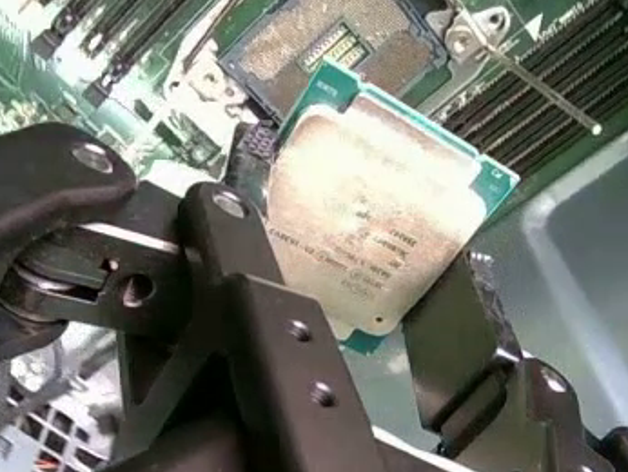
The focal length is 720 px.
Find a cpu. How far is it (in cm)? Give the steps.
Pixel: (372, 215)
Edge pixels: (274, 158), (445, 266)
Apparent size = sqrt((445 - 274)^2 + (266 - 158)^2) = 202 px
Physical size: about 4.3 cm
Distance = focal length * physical size / apparent size = 720 * 4.3 / 202 = 15.3 cm
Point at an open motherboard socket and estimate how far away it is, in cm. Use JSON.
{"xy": [338, 24], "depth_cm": 23.3}
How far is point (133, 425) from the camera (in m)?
0.106
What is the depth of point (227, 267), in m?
0.100
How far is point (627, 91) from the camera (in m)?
0.251
